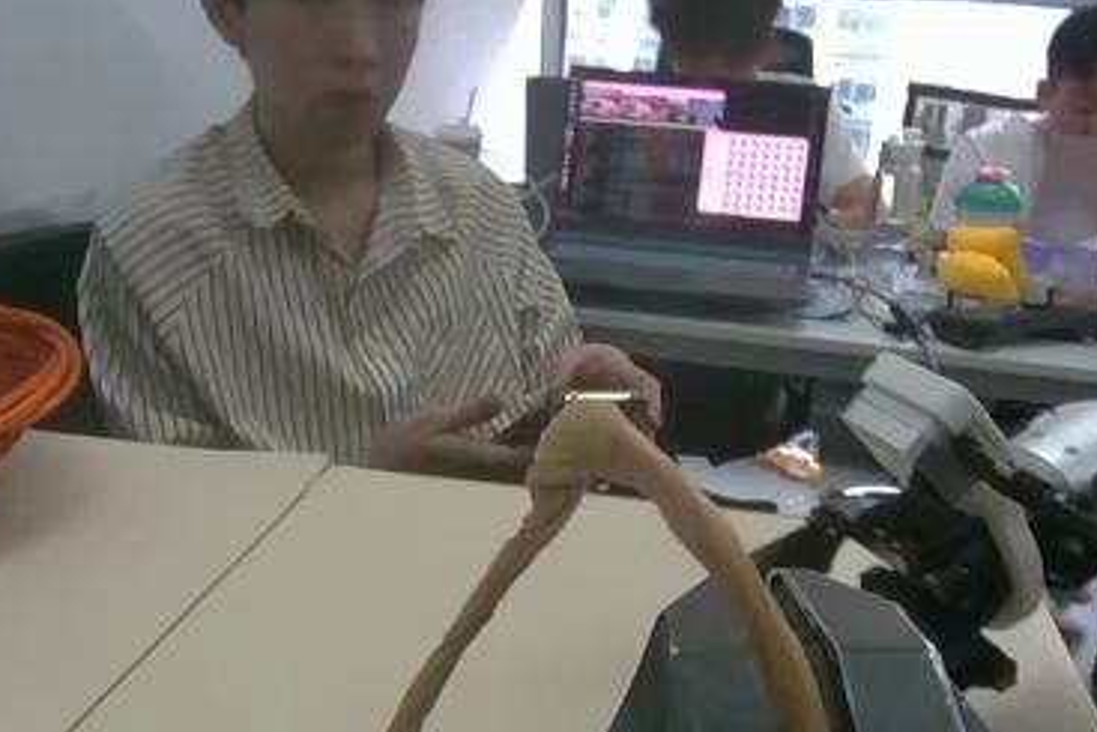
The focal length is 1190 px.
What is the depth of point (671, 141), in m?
1.34
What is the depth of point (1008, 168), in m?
1.40
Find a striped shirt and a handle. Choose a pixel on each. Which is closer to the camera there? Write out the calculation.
Striped shirt: at (231, 336), depth ≈ 89.8 cm
Handle: at (557, 479), depth ≈ 9.6 cm
Compare the depths: 9.6 < 89.8
Closer: handle
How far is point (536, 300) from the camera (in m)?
1.04
